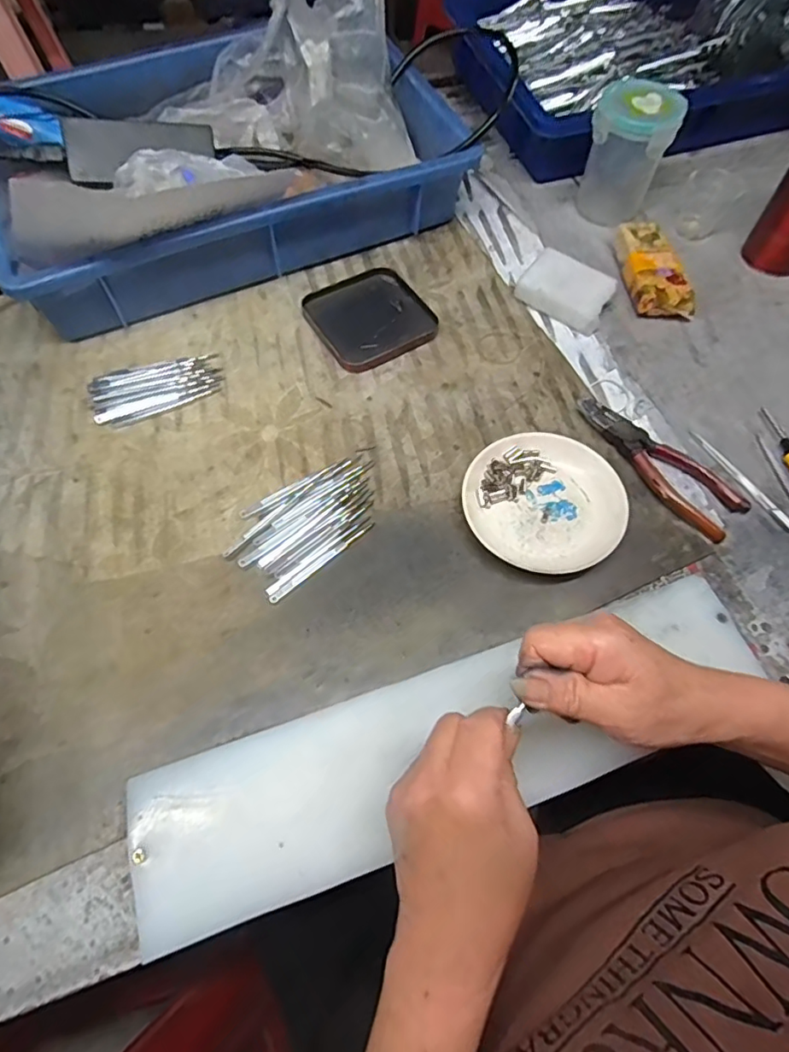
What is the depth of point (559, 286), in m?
0.53
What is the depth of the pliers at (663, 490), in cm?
45.6
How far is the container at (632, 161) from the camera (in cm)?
57.1
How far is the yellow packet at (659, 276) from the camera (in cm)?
55.1
